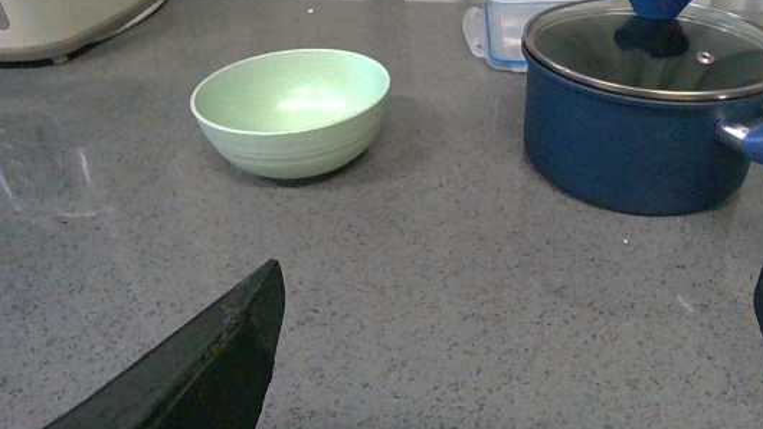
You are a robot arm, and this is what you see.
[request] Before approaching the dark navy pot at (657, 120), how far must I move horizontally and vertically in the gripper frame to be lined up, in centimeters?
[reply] 9.9 cm right / 7.5 cm down
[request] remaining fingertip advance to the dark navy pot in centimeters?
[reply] Roughly 20.5 cm
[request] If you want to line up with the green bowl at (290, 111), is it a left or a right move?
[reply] Left
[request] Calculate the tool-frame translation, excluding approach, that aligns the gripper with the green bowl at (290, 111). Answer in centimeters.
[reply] 14.3 cm left / 12.9 cm down
